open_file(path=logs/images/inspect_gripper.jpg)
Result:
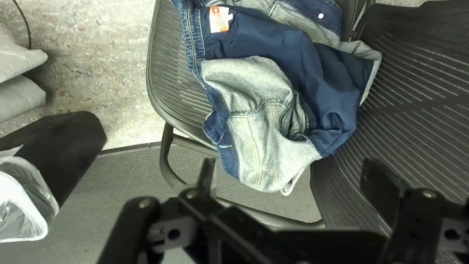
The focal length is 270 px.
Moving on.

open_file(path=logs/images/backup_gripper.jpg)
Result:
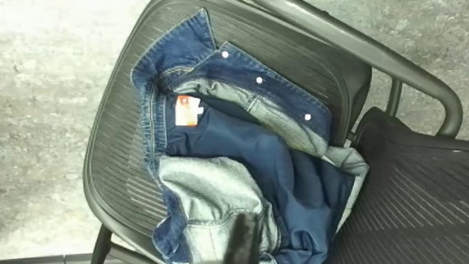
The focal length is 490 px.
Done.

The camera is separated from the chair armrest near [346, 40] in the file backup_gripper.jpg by 69 cm.
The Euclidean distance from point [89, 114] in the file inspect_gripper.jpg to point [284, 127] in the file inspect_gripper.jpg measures 107 cm.
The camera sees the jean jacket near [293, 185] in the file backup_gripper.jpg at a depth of 73 cm.
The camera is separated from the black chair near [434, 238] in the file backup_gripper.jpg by 60 cm.
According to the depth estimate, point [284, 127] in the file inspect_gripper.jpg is 48 cm from the camera.
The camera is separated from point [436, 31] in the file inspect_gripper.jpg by 40 cm.
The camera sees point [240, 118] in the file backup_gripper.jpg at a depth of 83 cm.
